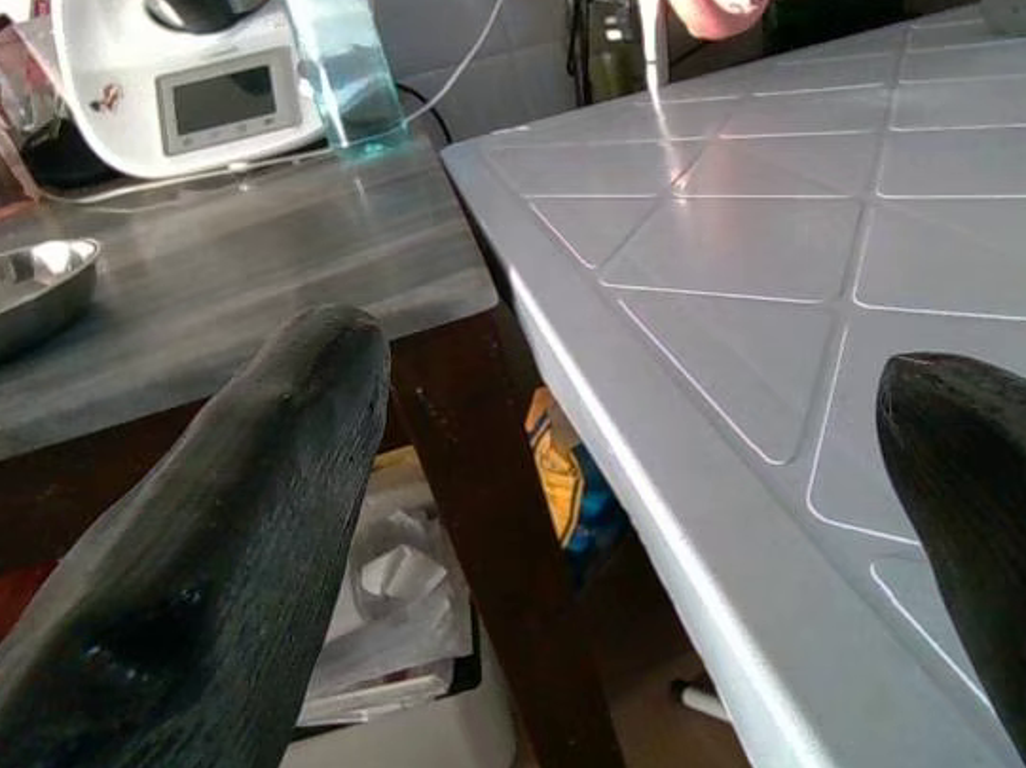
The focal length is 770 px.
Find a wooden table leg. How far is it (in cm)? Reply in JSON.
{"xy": [456, 397], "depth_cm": 41.5}
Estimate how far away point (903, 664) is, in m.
0.142
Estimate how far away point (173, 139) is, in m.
0.696
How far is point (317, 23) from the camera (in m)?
0.622
